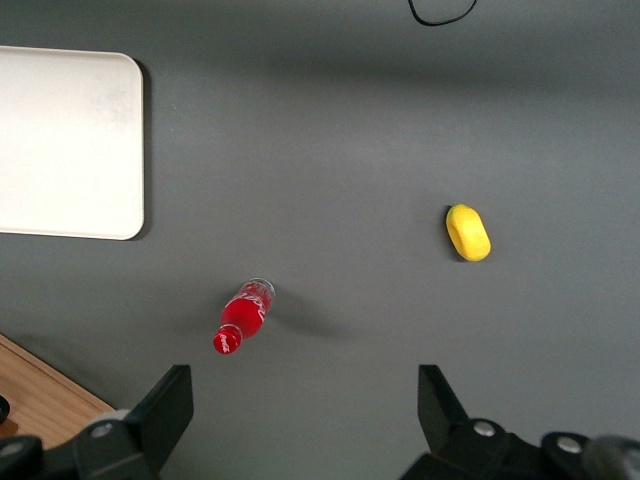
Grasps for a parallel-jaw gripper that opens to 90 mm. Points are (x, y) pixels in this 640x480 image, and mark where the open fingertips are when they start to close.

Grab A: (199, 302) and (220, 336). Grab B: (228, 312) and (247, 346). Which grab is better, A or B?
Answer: B

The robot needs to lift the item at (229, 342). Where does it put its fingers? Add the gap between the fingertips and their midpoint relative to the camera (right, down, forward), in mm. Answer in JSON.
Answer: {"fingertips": [[214, 320], [251, 343]], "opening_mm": 50, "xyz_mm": [-106, 106, 445]}

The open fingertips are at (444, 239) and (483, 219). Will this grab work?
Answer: Yes

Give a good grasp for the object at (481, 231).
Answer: [[445, 241], [484, 224]]

